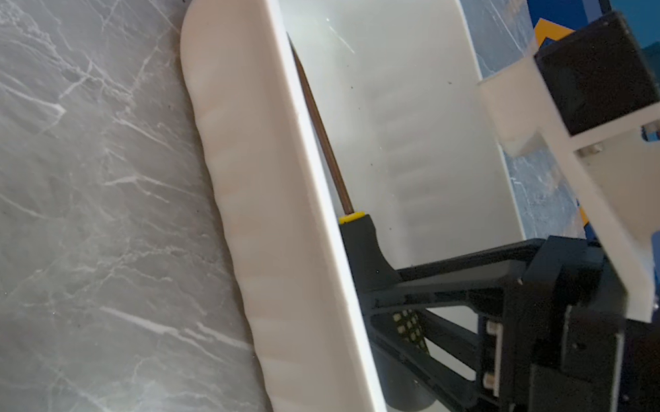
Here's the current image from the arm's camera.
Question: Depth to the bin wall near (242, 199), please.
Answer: 16.9 cm

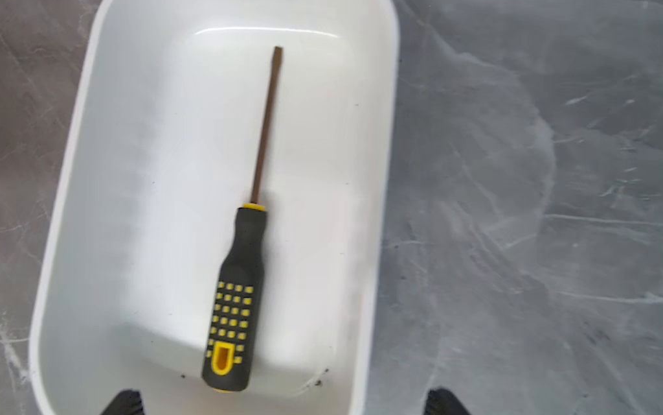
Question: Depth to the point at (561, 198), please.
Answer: 25.6 cm

